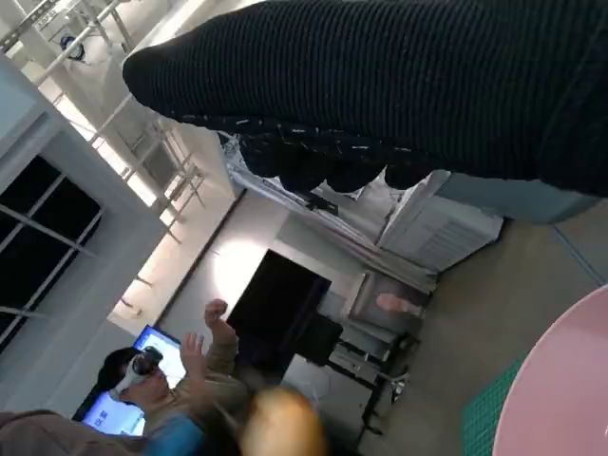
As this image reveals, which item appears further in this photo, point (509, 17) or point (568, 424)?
point (568, 424)

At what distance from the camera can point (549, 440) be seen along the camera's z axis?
0.813 ft

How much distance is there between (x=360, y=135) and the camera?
0.247 ft

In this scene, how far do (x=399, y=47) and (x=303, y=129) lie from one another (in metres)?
0.024

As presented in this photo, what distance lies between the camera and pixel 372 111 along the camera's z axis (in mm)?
72

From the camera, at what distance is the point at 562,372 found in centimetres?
24.7

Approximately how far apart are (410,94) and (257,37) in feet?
0.110

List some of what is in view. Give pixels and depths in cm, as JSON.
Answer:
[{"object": "black glove", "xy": [399, 85], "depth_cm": 6.9}]

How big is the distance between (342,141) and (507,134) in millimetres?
30

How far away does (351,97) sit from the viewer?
7.3 centimetres

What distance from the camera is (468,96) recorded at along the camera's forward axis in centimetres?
6.5

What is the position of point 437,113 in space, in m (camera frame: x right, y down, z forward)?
(0.024, -0.020, 0.068)

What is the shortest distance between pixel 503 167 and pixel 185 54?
6.9cm

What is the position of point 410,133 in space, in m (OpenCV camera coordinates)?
(0.020, -0.017, 0.071)

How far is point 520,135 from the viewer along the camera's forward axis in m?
0.063

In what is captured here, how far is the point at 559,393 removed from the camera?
0.248m

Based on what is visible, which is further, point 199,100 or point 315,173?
point 315,173

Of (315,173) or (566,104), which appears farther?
(315,173)
